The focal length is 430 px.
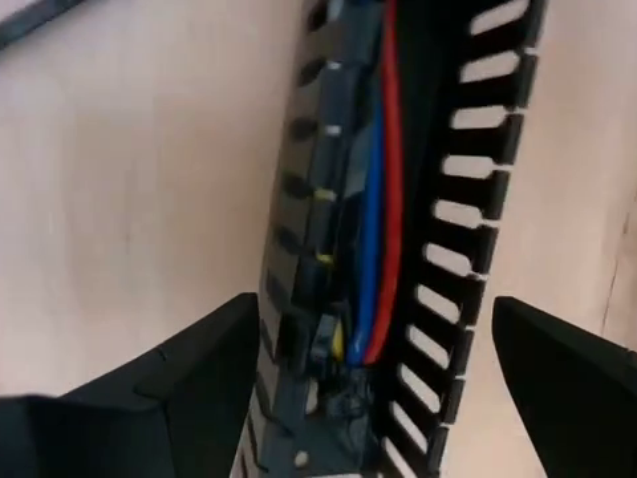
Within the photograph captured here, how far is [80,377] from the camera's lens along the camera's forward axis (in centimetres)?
13.2

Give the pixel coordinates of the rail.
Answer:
(450, 267)

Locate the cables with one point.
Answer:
[377, 199]

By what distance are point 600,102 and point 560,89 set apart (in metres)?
0.022

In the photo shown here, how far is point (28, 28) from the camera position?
11.1cm

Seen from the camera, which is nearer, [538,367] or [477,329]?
[538,367]

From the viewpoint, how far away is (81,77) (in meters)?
0.117

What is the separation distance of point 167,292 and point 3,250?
0.043 m

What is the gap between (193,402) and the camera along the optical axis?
0.216ft

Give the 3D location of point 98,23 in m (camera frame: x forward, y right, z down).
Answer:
(0.116, -0.057, -0.056)

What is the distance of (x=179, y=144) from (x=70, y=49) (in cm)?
3.5

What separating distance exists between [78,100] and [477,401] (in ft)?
0.587

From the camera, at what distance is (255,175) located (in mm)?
135

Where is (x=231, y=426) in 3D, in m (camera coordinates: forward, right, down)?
(0.082, -0.016, 0.036)

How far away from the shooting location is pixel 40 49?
0.373ft

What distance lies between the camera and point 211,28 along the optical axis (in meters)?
0.123

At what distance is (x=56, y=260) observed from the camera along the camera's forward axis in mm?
125

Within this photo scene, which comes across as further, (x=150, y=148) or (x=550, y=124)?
(x=550, y=124)
